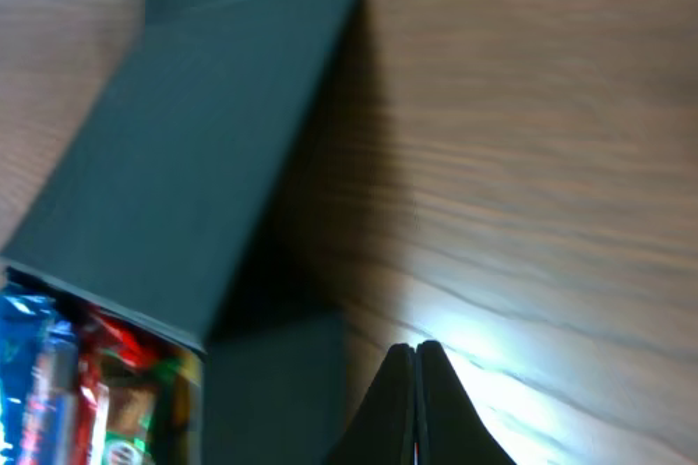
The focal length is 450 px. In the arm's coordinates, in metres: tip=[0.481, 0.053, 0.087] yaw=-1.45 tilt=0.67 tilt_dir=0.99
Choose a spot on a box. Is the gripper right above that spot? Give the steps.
Box: pixel (136, 236)
Going straight down, the gripper lands at: (539, 298)
Offset right in the image ~ -0.165 m
Offset up in the image ~ 0.021 m
Image right, in the arm's axes = (cos(yaw), sin(yaw)) = (cos(-1.45), sin(-1.45)) = (0.121, -0.993)
Image up, in the arm's axes = (-sin(yaw), cos(yaw)) = (0.993, 0.121)
Move = offset right * image right + offset up * image up = -0.165 * (0.121, -0.993) + 0.021 * (0.993, 0.121) = (0.001, 0.166) m
Target = tip + move = (0.481, 0.053) + (0.001, 0.166) = (0.482, 0.219) m
Distance to move = sqrt(0.001**2 + 0.166**2) = 0.166 m
Lined up (within 0.02 m)? 0.166 >= 0.02, so no
